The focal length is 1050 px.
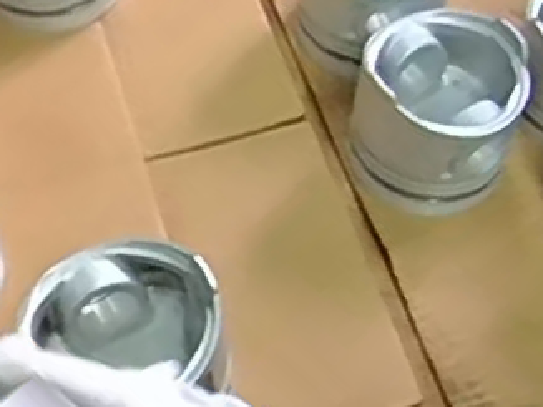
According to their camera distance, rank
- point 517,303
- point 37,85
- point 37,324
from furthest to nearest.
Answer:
point 37,85
point 517,303
point 37,324

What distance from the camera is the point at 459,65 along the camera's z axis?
68.6 centimetres

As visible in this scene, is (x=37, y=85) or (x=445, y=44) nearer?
(x=445, y=44)

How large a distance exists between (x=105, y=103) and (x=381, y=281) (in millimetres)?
237

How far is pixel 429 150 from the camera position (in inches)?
25.58

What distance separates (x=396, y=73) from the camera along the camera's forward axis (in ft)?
2.176

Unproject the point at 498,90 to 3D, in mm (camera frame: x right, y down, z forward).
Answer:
(145, -72, 663)

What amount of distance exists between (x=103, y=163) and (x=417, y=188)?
215 mm

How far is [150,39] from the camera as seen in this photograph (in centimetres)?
75.9

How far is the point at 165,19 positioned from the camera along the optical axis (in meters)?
0.765

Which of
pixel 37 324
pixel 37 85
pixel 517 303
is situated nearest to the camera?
pixel 37 324

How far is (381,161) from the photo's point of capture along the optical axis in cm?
65.9

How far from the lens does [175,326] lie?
0.602 metres

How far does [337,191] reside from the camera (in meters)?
0.668

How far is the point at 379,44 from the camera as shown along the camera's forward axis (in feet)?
2.155

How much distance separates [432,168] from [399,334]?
0.346 ft

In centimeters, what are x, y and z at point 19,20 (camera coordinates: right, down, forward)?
(-17.7, -12.9, 78.1)

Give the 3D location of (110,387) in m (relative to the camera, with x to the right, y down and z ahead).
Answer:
(-0.049, 0.057, 0.325)

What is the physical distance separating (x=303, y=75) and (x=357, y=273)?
17.1 cm

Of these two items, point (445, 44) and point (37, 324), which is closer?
point (37, 324)

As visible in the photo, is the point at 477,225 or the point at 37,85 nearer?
the point at 477,225

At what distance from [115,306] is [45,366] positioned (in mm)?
258

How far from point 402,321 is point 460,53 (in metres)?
0.180
